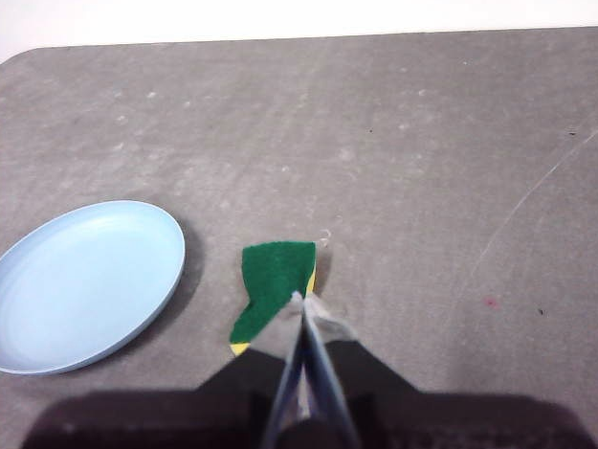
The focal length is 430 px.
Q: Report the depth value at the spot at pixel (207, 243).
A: ~45.2 cm
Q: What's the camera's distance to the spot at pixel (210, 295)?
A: ~40.3 cm
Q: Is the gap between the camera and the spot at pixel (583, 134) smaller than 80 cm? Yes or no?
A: Yes
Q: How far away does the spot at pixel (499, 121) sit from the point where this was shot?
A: ~52.3 cm
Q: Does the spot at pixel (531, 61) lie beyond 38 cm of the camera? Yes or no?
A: Yes
